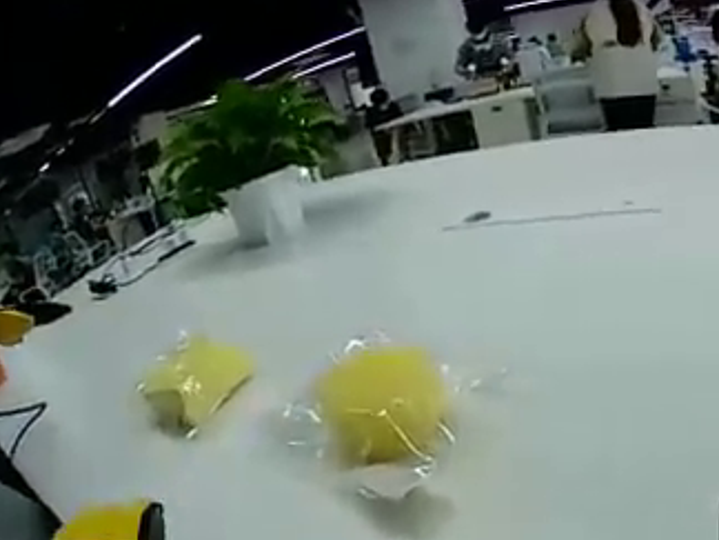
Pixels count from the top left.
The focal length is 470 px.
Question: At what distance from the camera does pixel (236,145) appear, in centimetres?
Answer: 82.6 centimetres.

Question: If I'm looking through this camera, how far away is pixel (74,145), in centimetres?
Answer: 542.7 centimetres.

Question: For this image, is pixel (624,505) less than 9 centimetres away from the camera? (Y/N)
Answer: N.

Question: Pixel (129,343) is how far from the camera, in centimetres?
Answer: 67.0 centimetres.

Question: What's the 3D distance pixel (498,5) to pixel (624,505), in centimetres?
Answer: 705.9 centimetres.

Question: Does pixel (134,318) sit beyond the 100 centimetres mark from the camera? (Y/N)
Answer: N.

